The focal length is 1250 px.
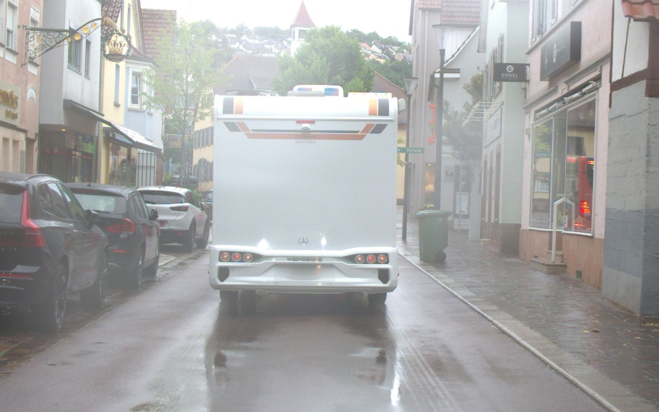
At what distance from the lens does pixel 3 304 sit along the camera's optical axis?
12543 mm

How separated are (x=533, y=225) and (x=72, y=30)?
13.8 metres

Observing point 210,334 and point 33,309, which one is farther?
point 210,334

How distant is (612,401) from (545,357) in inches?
98.1

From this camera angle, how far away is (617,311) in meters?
15.8

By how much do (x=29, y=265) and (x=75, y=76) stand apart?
2514cm

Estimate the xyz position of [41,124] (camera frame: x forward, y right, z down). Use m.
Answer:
(34.78, -7.99, -2.25)

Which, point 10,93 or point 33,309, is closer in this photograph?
point 33,309

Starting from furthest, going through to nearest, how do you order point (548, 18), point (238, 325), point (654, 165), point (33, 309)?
1. point (548, 18)
2. point (654, 165)
3. point (238, 325)
4. point (33, 309)

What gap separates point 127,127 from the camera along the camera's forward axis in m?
44.1

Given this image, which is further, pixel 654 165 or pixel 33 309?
pixel 654 165

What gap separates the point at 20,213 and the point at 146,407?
4.35 meters

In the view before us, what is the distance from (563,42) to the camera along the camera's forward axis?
23.3 meters

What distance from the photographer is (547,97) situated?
26.1 m

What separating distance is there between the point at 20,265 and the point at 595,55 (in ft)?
38.0

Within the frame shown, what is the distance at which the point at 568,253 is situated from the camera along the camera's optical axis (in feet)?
72.7

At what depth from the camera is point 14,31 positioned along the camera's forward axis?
3130 centimetres

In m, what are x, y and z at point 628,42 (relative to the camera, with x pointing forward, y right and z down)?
(16.82, 4.01, -2.18)

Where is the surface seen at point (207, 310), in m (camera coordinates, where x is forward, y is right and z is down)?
(15.44, -1.50, 1.27)

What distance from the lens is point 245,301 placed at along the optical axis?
1455cm

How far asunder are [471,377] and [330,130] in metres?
5.09

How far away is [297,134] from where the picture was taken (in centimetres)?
1462

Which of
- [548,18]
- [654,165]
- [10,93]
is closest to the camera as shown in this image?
[654,165]
